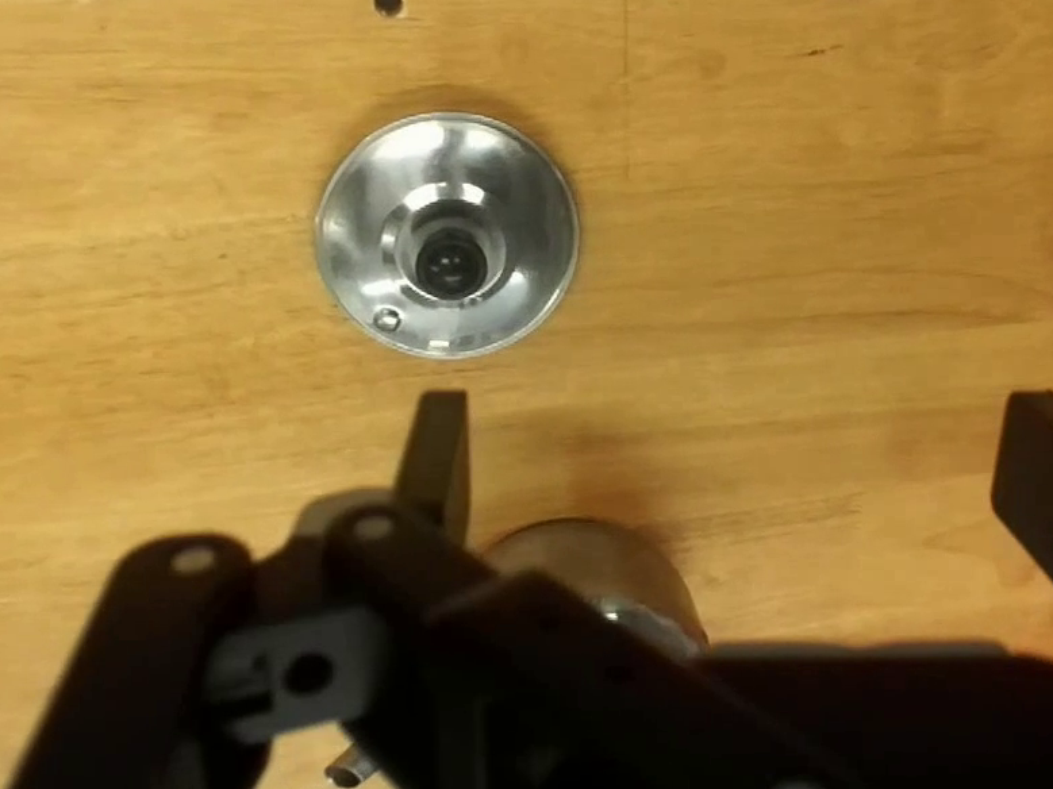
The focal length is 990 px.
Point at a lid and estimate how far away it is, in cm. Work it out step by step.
Position in the image: (512, 215)
Opposite edges: (315, 235), (579, 235)
Apparent size = 579 - 315 = 264 px
True size ≈ 9.4 cm
Depth = focal length · true size / apparent size = 990 · 9.4 / 264 = 35.2 cm
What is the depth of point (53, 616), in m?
0.415
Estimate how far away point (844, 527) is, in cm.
45.3
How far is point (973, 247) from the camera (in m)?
0.397
